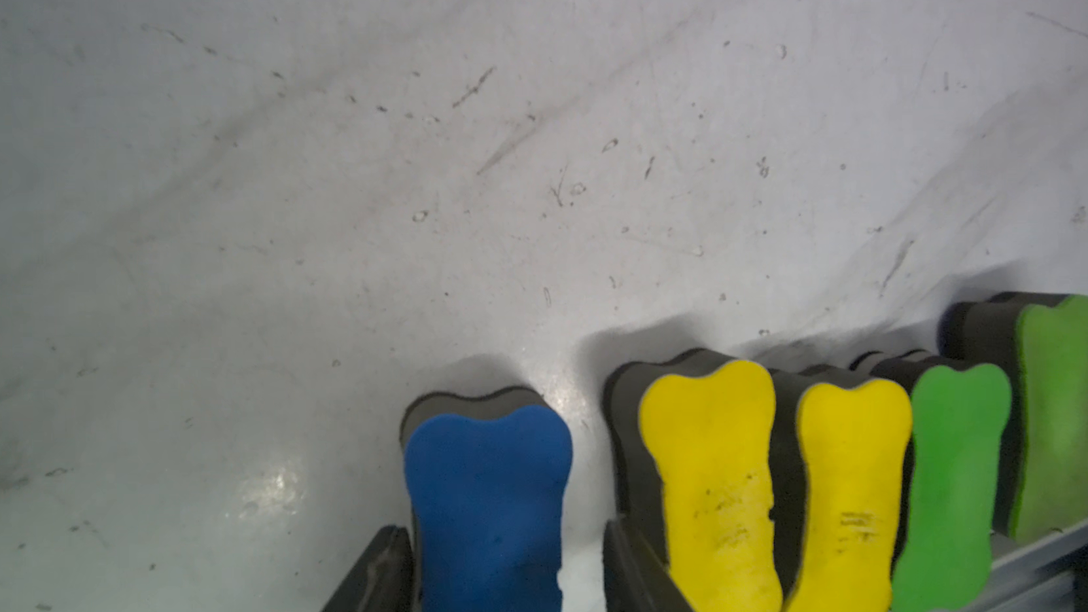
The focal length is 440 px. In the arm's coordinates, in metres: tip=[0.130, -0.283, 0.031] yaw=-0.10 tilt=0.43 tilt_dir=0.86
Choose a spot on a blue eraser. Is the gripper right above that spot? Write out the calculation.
Blue eraser: at (487, 577)
Spot straight below the gripper: (495, 541)
Offset right in the image ≈ -0.004 m
Offset up in the image ≈ -0.002 m
Image right, in the arm's axes = (cos(yaw), sin(yaw)) = (cos(-0.10), sin(-0.10)) = (0.995, -0.100)
Image up, in the arm's axes = (-sin(yaw), cos(yaw)) = (0.100, 0.995)
Move = offset right × image right + offset up × image up = -0.004 × (0.995, -0.100) + (-0.002) × (0.100, 0.995) = (-0.004, -0.002) m
Goal = tip + move = (0.130, -0.283) + (-0.004, -0.002) = (0.126, -0.285) m
Length of the move = √((-0.004)² + (-0.002)²) = 0.004 m
Lined up (within 0.02 m)? 0.004 < 0.02, so yes
